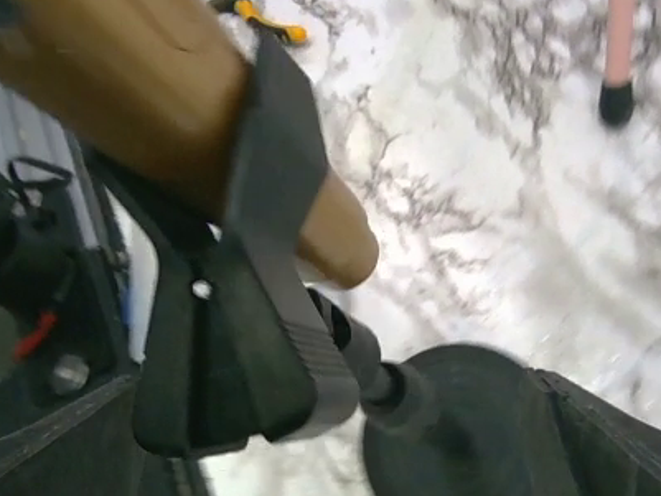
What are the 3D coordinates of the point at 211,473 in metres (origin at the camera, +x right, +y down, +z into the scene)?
(-0.074, 0.141, 0.397)

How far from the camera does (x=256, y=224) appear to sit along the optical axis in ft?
0.400

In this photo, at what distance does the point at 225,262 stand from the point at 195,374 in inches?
0.83

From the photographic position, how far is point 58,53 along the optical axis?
0.094 meters

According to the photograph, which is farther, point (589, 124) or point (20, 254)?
point (20, 254)

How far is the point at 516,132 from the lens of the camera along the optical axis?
412 millimetres

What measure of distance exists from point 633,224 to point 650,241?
0.013m

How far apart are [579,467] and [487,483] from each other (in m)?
0.234

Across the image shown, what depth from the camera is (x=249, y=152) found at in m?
0.118

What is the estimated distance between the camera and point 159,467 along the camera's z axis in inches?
16.26

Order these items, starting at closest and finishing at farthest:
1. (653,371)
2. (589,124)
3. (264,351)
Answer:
1. (264,351)
2. (653,371)
3. (589,124)

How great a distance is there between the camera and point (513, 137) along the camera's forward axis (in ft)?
1.352

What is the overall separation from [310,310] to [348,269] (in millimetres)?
59

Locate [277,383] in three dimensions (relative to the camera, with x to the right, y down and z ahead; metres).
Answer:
(-0.009, 0.023, 0.110)

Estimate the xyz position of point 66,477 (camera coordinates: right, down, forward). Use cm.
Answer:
(-4.4, 3.8, 10.6)

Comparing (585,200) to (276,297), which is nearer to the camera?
(276,297)

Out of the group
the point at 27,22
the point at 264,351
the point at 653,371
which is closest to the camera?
the point at 27,22

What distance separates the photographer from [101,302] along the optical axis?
0.487 metres

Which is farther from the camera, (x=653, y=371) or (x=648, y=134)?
(x=648, y=134)

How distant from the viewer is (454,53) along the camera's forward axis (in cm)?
46.1

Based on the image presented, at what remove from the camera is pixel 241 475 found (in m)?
0.388

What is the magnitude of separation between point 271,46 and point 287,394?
0.221 ft

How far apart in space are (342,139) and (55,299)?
9.73 inches
